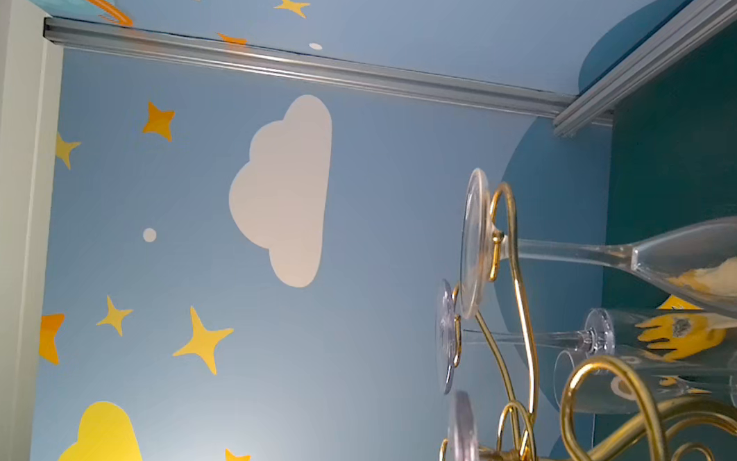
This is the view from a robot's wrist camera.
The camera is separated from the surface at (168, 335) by 85.7 cm.
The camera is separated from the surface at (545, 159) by 84.5 cm.
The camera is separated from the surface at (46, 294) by 86.9 cm.
